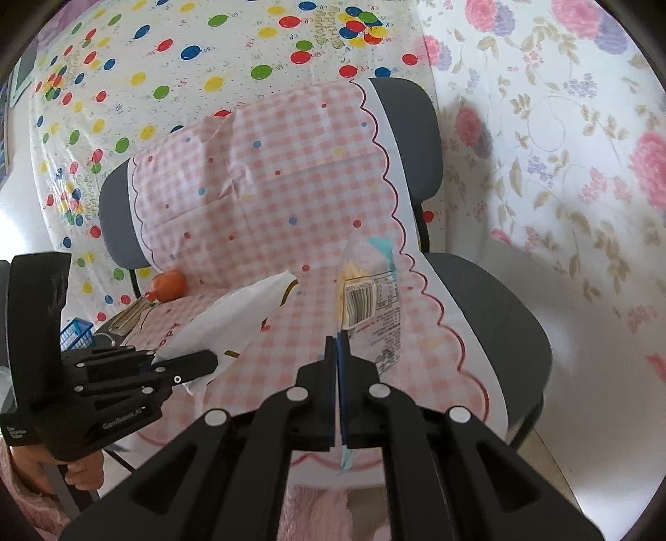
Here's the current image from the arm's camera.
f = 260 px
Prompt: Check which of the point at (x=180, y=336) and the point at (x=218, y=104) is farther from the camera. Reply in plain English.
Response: I'd go with the point at (x=218, y=104).

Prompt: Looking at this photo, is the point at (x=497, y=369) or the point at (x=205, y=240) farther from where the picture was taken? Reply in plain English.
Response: The point at (x=205, y=240) sits farther back.

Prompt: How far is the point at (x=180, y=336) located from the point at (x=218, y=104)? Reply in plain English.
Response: Roughly 0.603 m in a straight line.

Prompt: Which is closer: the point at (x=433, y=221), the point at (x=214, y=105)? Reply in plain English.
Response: Going with the point at (x=214, y=105).

